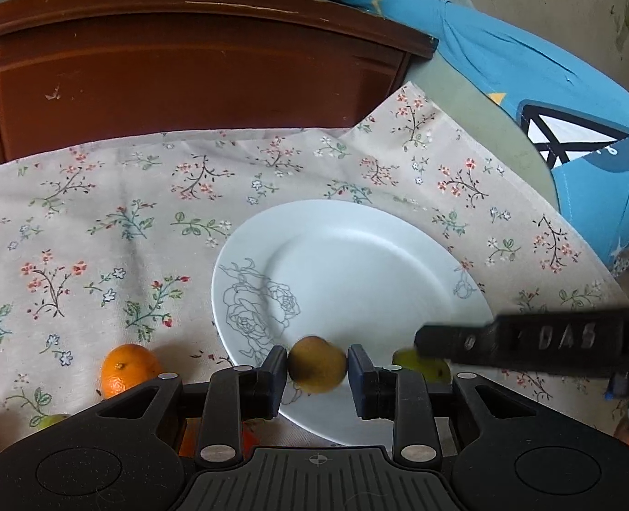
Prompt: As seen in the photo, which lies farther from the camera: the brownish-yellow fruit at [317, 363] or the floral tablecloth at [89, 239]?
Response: The farther one is the floral tablecloth.

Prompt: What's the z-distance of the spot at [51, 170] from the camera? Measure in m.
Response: It's 0.237 m away.

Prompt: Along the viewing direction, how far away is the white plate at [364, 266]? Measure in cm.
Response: Its depth is about 25.9 cm.

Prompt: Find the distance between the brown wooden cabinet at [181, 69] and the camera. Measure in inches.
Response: Maybe 10.2 in.

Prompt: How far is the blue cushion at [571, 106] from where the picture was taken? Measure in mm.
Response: Roughly 224 mm.

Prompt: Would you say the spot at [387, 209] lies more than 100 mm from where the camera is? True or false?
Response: true

